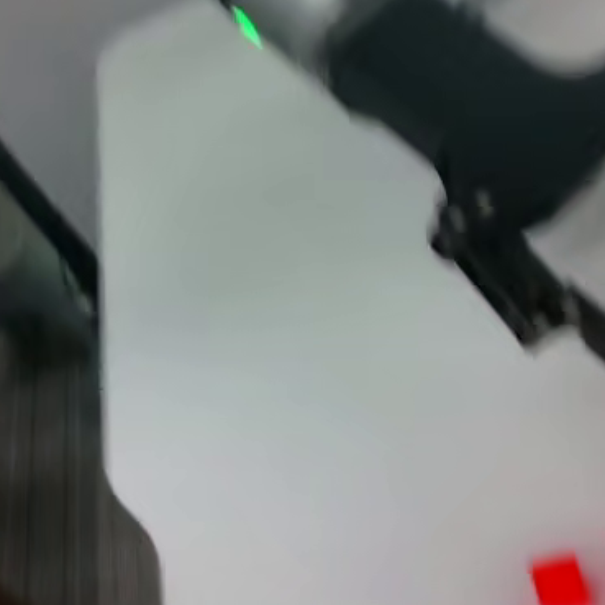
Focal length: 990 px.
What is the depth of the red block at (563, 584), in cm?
30.3
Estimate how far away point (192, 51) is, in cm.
64.5
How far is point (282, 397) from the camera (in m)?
0.429
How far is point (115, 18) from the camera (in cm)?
75.2
